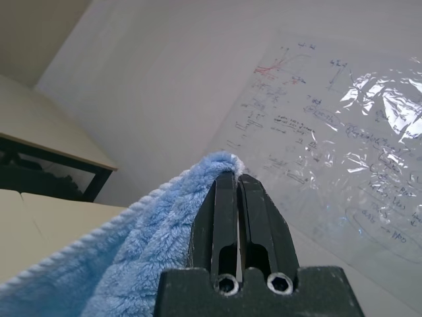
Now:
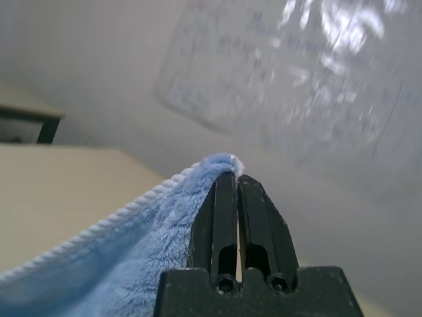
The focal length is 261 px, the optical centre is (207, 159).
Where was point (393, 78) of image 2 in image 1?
out of view
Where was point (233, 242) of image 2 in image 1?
on the gripper
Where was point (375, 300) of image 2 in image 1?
out of view
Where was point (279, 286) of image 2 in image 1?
on the gripper
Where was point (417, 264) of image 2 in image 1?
out of view
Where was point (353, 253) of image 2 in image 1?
out of view
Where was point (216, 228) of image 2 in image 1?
on the gripper
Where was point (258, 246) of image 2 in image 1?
on the gripper
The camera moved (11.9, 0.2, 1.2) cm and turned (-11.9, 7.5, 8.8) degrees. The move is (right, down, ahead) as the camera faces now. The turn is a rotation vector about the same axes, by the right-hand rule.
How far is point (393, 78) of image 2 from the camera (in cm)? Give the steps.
In image 1: out of view, so can't triangulate
Depth ≈ 95.2 cm
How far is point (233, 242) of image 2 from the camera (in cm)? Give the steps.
In image 1: it moves with the camera, so can't triangulate
Depth ≈ 8.3 cm
